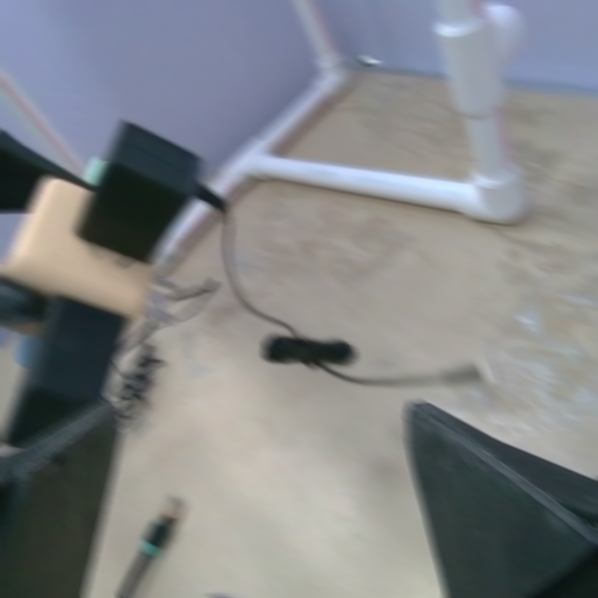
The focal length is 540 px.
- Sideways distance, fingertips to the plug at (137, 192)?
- 4.9 cm to the left.
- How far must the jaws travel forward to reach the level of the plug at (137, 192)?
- Approx. 9.4 cm.
